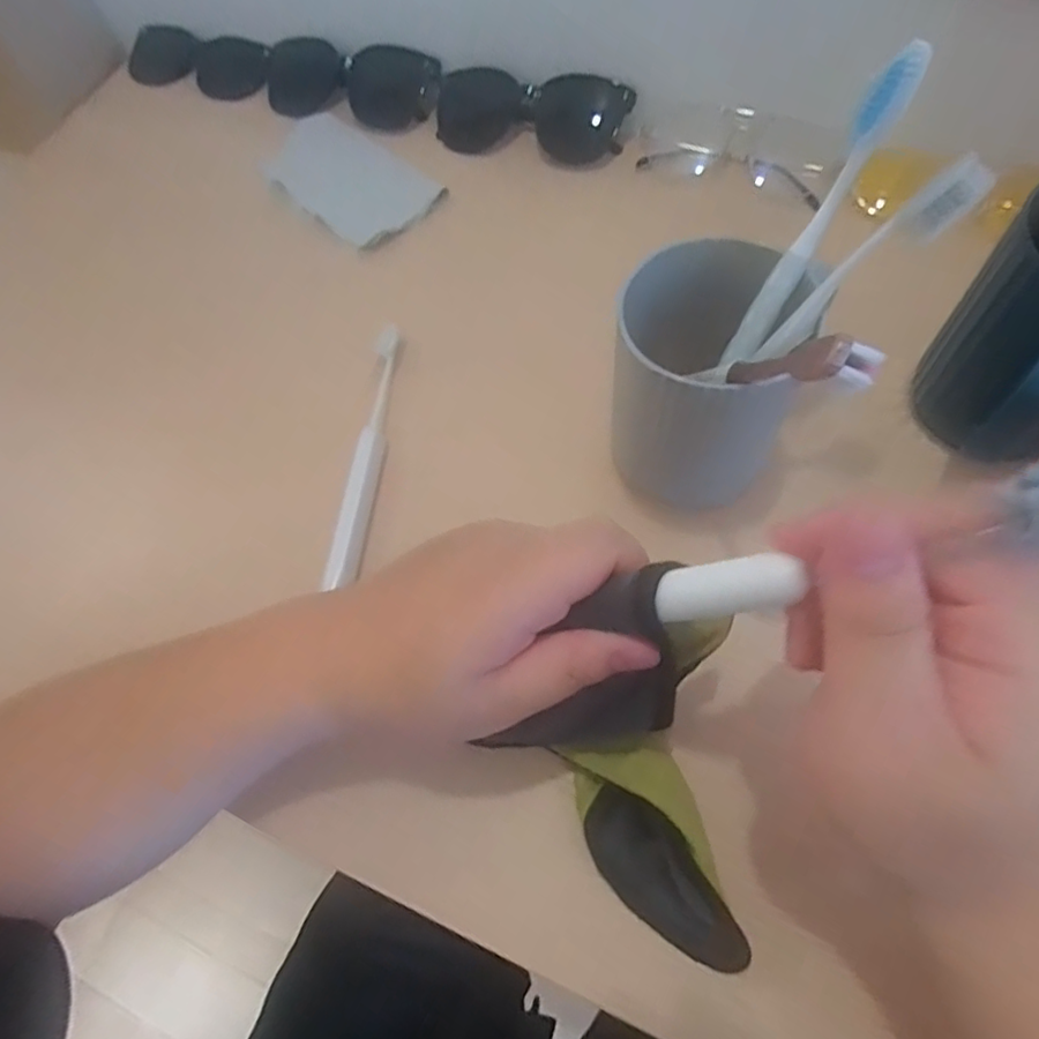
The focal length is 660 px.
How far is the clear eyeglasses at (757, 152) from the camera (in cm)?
43.8
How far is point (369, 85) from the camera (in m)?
0.470
